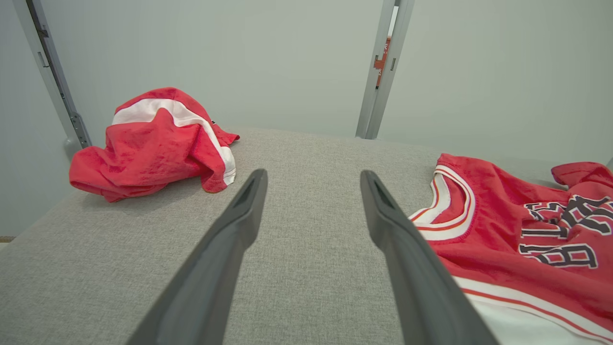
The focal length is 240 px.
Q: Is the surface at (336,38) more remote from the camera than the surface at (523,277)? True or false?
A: true
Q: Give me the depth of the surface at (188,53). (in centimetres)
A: 68.8cm
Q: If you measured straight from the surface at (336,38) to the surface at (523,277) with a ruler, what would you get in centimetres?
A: 66.3cm
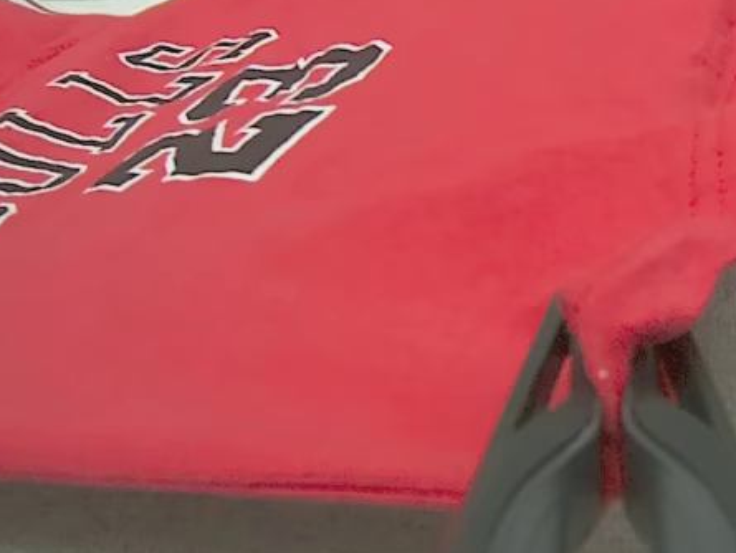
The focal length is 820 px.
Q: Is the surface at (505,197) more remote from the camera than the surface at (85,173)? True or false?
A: false
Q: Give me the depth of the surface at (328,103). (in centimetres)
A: 27.0cm
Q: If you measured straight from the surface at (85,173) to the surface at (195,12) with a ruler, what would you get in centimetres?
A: 12.3cm
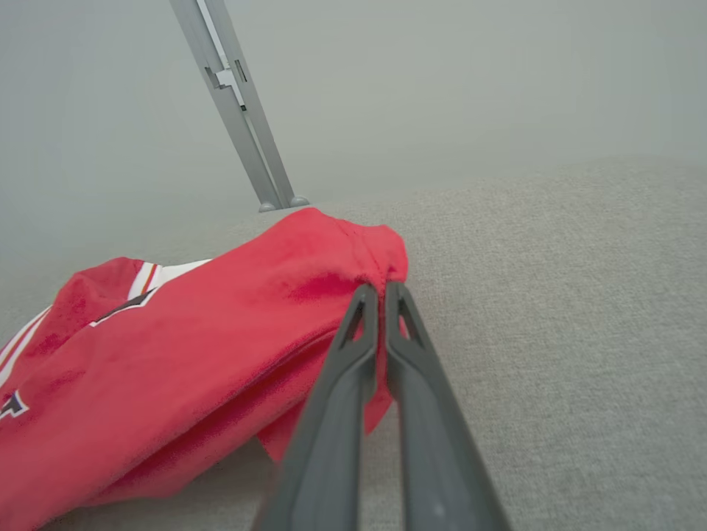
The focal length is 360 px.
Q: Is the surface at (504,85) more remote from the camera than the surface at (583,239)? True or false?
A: true
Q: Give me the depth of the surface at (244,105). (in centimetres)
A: 66.1cm
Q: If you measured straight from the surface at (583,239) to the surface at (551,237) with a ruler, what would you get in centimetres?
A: 2.2cm
